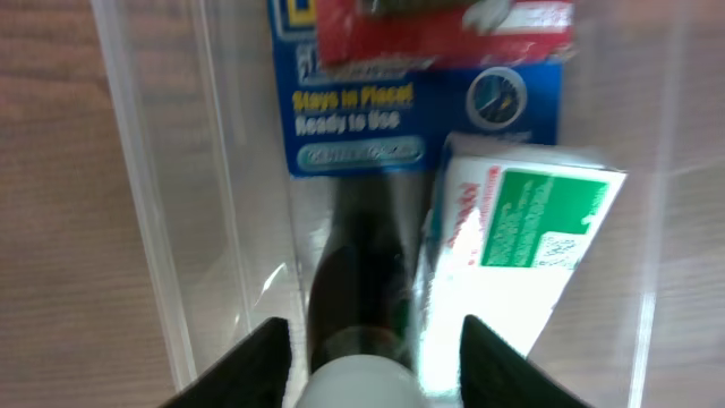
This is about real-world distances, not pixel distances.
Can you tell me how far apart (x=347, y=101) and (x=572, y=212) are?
80 mm

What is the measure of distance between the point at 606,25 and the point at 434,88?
93mm

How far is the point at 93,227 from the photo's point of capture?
170 mm

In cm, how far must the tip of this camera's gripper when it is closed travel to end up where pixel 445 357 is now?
6.1

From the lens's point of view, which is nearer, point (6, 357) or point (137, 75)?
point (137, 75)

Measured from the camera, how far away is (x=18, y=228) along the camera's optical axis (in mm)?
169

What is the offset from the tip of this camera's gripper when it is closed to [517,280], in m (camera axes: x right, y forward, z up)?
(0.051, 0.027, 0.009)

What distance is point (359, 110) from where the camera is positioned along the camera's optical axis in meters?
0.129

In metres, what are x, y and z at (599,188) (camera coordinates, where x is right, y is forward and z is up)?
(0.067, 0.105, 0.005)

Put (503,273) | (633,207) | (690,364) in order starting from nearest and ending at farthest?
(503,273)
(633,207)
(690,364)

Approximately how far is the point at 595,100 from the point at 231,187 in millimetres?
169

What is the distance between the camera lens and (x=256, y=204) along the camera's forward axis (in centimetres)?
16.9

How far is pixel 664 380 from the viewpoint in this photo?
19.8cm

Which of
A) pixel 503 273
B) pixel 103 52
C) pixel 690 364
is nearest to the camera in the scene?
pixel 503 273

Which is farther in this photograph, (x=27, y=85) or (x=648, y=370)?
(x=648, y=370)

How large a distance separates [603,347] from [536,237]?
125mm

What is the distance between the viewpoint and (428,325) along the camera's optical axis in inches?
5.25

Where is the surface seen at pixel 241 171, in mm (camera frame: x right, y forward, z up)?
(-56, 166, 15)

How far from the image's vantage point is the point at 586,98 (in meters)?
0.164

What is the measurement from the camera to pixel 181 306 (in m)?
0.180

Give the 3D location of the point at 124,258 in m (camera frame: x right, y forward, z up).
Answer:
(-0.115, 0.173, -0.026)

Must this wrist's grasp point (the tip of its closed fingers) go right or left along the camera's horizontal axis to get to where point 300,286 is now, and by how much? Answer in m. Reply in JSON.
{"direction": "left", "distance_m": 0.031}

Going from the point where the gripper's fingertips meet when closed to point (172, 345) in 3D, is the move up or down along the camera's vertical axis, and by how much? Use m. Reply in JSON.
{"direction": "down", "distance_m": 0.037}

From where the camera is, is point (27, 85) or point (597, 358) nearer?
point (27, 85)

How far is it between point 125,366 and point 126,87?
0.451 feet

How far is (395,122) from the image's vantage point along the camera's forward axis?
0.130 meters

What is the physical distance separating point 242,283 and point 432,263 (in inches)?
3.95
